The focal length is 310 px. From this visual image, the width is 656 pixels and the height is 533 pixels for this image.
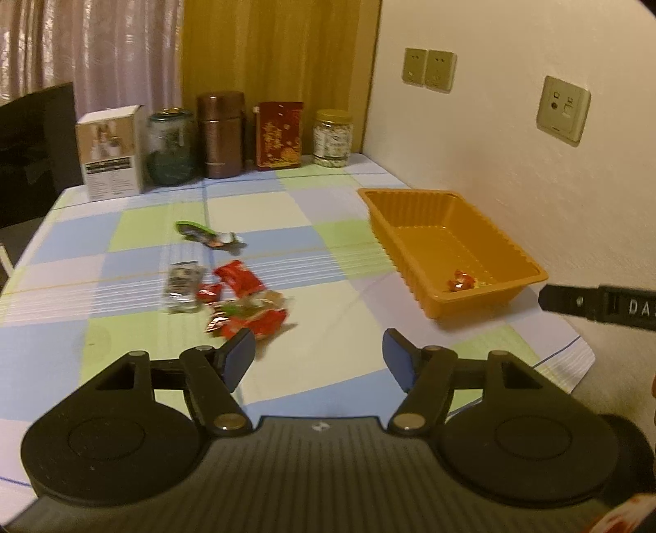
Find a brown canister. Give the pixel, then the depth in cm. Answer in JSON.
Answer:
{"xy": [221, 135], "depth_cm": 60.6}

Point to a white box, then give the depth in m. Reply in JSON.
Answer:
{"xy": [110, 153], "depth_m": 0.495}

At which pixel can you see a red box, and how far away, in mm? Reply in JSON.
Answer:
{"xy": [279, 135], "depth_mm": 659}

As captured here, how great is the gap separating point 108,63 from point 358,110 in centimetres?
125.3

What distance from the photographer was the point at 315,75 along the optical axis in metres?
0.69

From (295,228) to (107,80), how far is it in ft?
4.53

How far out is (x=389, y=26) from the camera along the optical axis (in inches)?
24.17

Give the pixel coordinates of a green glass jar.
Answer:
[170,147]

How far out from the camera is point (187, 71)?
564mm

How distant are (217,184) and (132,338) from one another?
1.398 feet

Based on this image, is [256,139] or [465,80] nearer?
[465,80]

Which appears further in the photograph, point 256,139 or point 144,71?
point 144,71

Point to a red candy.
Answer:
(460, 282)

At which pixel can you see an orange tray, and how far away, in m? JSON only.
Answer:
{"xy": [529, 271], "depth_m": 0.368}

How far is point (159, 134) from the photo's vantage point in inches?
21.48

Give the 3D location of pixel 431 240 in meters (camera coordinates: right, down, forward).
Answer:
(0.195, -0.034, 0.510)

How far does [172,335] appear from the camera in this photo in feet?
1.01

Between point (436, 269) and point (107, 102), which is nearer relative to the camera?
point (436, 269)

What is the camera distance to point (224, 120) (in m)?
0.59

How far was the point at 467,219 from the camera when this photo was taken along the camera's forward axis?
0.50 metres

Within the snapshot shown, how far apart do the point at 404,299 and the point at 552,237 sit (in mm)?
268

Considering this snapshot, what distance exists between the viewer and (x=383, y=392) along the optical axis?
10.83 inches

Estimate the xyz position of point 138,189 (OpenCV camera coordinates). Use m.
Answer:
(-0.387, -0.150, 0.564)
